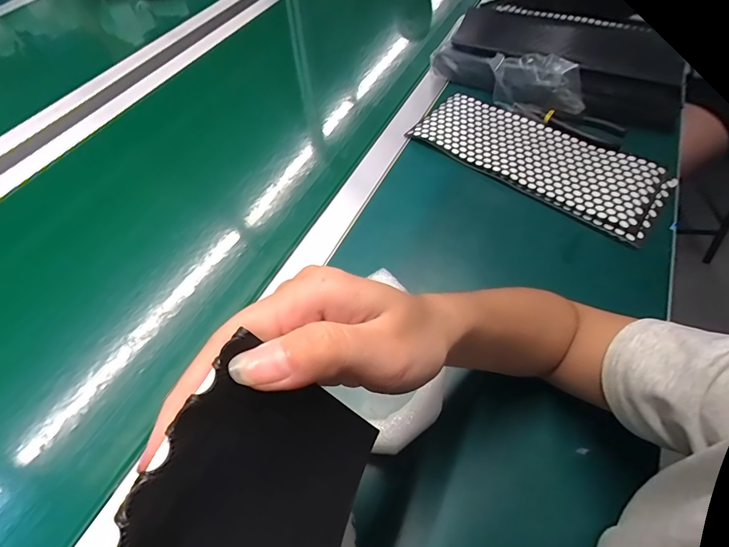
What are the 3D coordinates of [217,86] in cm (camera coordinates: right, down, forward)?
(-44.6, -56.5, 120.3)

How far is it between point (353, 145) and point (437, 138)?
0.119m

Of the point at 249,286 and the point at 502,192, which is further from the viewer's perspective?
the point at 502,192

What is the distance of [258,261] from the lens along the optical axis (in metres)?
0.459

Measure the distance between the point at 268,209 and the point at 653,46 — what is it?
1.997ft

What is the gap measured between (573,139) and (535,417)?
40.7 cm

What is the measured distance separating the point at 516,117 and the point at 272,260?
41.2cm

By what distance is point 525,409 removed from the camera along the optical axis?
1.136 feet

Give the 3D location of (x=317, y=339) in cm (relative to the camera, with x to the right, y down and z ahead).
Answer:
(-1.5, 2.1, 12.4)

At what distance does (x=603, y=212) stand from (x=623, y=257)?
0.058 metres

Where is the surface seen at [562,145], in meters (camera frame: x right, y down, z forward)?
(0.277, -0.179, 0.555)

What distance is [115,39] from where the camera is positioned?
1025 millimetres

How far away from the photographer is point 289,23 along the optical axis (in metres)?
1.032

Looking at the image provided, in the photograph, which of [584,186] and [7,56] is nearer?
[584,186]

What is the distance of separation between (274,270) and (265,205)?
0.100 m

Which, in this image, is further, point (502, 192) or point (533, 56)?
point (533, 56)

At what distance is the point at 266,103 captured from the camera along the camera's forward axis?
124.1cm

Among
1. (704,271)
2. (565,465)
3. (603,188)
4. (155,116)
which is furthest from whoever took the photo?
(704,271)

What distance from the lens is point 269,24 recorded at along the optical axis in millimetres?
1044

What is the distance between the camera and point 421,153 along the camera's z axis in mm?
546

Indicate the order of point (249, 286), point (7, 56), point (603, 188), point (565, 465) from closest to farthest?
1. point (565, 465)
2. point (249, 286)
3. point (603, 188)
4. point (7, 56)

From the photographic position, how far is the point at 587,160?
21.04 inches

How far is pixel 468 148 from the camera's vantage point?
552mm
